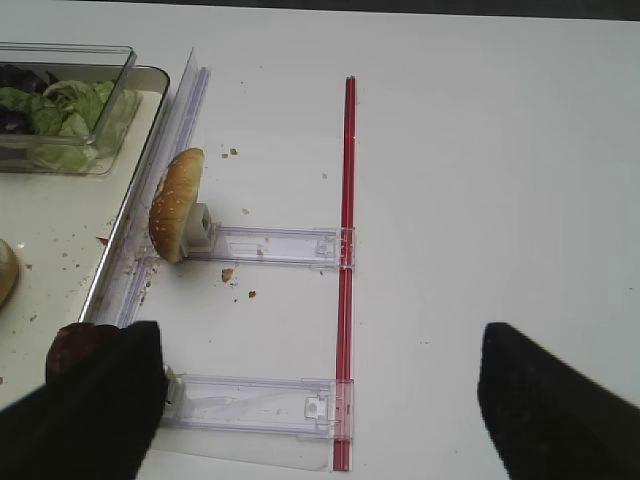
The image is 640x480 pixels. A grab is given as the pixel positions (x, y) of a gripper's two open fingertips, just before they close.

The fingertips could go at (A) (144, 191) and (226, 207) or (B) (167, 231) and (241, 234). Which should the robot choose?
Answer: A

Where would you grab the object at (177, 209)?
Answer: [[147, 201], [217, 211]]

